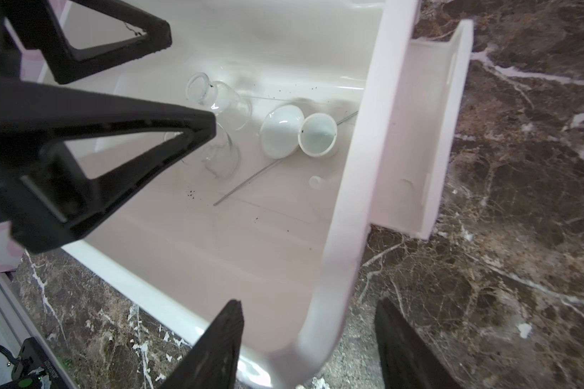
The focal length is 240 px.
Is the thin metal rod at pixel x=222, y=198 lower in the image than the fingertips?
No.
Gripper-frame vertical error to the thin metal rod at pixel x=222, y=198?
It's 8.4 centimeters down.
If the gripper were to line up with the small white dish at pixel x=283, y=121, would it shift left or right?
Left!
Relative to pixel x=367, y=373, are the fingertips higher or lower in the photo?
The fingertips are higher in the photo.
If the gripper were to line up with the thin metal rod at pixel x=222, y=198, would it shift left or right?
Left!
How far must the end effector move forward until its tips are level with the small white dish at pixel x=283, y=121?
23.7 centimeters more.
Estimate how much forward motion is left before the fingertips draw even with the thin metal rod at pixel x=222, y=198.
21.8 centimeters or so.
